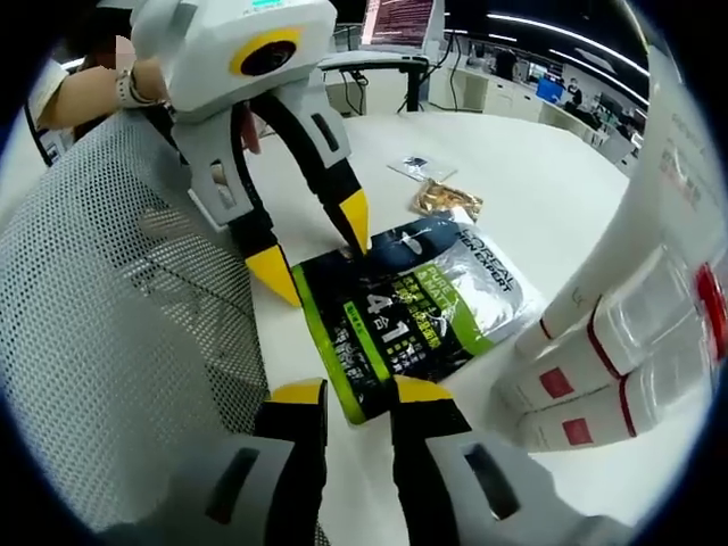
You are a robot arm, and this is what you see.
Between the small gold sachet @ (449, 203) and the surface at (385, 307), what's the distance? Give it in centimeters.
13.1 centimeters
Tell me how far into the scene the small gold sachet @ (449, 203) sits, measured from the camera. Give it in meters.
0.214 meters
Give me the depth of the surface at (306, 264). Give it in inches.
6.9 inches
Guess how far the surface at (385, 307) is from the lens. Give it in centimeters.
14.9 centimeters
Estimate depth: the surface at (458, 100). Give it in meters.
2.571 meters
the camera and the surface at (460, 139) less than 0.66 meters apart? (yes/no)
Yes
